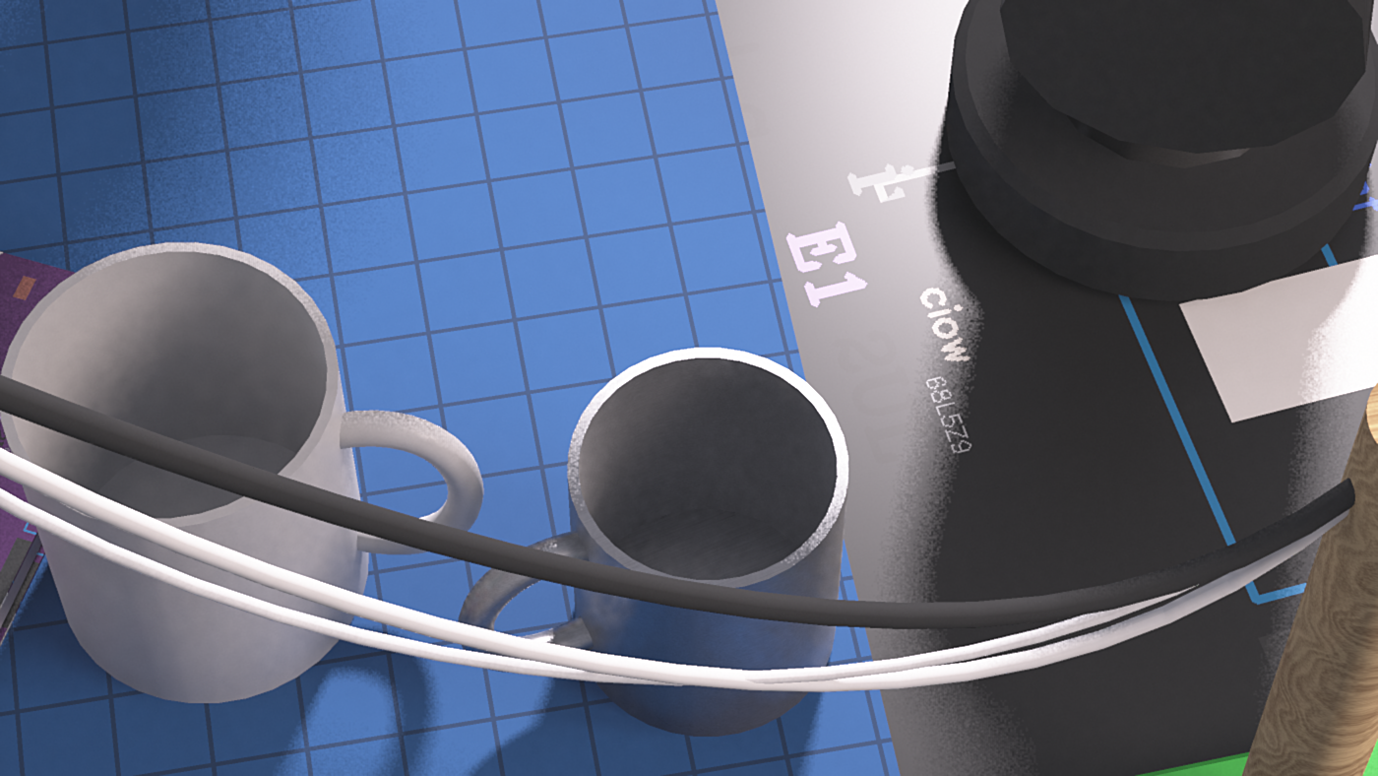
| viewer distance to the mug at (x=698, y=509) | 96.3cm |
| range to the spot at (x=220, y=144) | 103.9cm |
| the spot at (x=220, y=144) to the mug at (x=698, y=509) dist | 20.3cm |
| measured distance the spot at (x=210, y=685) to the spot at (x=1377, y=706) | 33.1cm |
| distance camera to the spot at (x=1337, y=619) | 75.3cm |
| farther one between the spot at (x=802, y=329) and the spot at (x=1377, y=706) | The spot at (x=802, y=329) |
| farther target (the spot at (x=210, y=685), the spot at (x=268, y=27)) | The spot at (x=268, y=27) |
